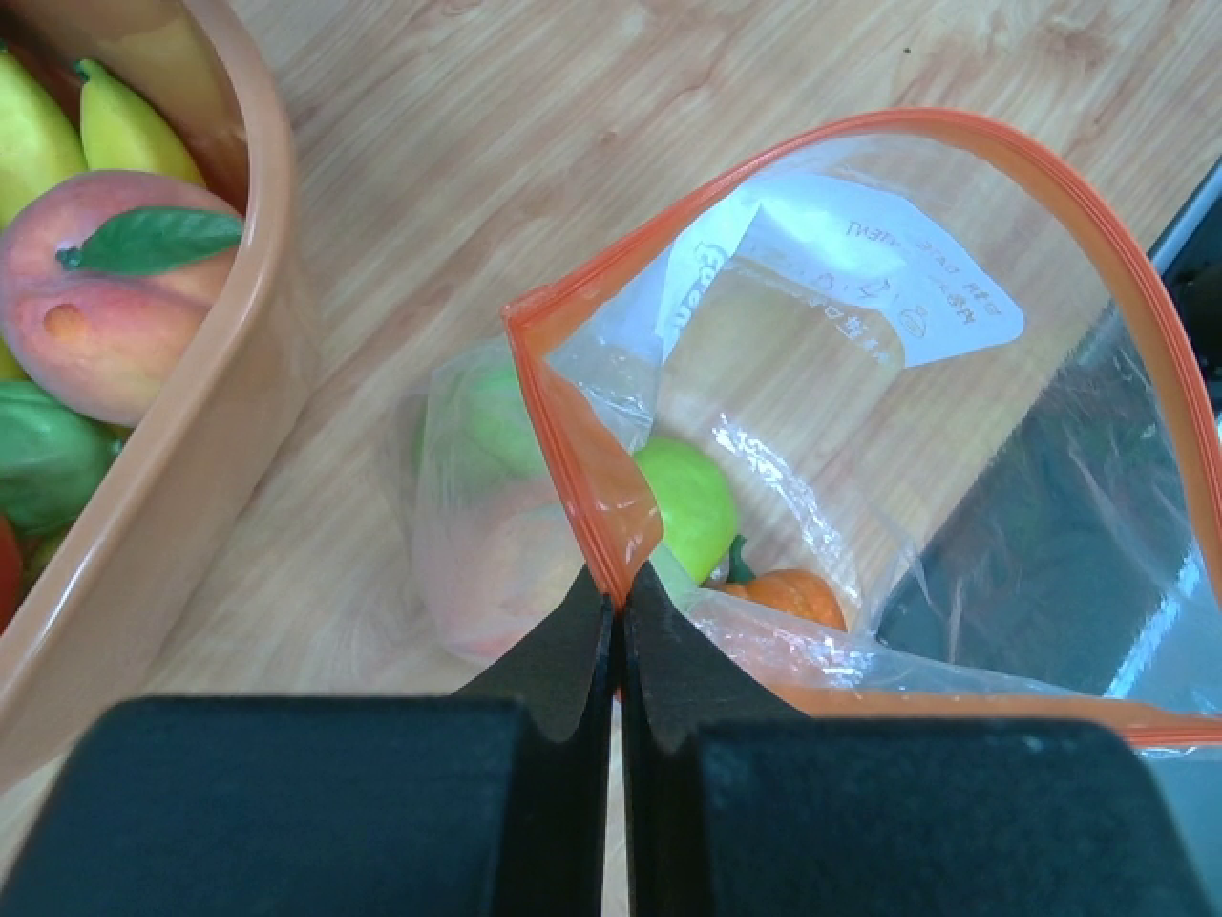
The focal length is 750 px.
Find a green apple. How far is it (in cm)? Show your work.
Location: (690, 486)
Opposite edges: (670, 438), (715, 566)
Span in pixels = √((715 − 670)² + (566 − 438)²) = 136 px
Physical span ≈ 5.4 cm
Distance from the camera = focal length × physical span ÷ span in pixels = 750 × 5.4 ÷ 136 = 29.8 cm
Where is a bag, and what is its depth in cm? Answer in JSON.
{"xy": [905, 373], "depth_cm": 39.1}
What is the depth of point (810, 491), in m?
0.374
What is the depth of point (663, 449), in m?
0.299
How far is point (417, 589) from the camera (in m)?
0.332
